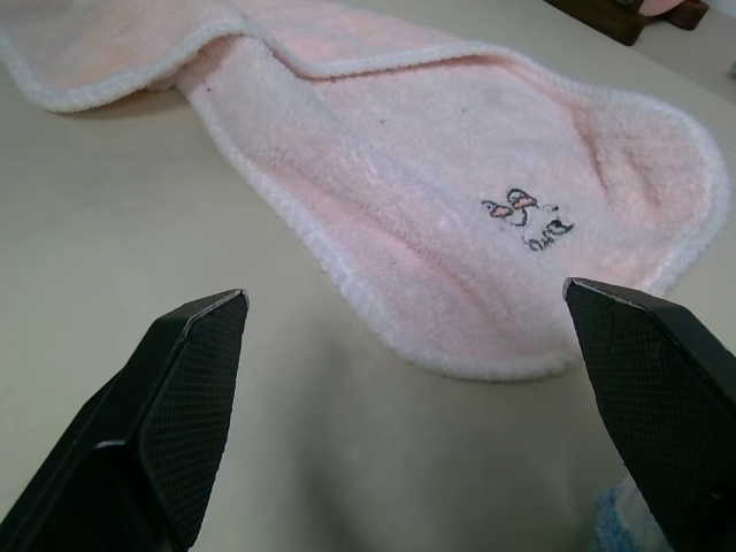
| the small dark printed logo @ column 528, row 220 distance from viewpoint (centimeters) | 19.7 |
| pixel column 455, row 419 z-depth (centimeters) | 13.6 |
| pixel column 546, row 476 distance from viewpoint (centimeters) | 12.9 |
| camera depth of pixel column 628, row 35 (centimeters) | 35.9 |
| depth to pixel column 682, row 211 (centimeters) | 20.5 |
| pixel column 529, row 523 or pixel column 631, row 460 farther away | pixel column 529, row 523 |
